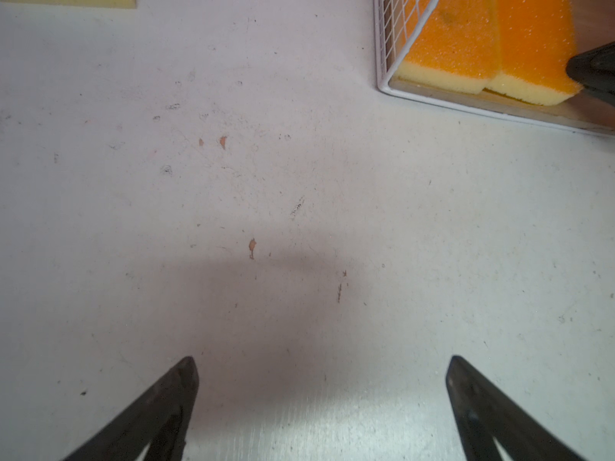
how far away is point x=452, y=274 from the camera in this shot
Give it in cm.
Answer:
16.6 centimeters
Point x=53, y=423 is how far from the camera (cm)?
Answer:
12.1 centimeters
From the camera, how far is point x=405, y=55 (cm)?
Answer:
15.3 centimeters
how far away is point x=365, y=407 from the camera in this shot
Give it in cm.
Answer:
14.2 centimeters
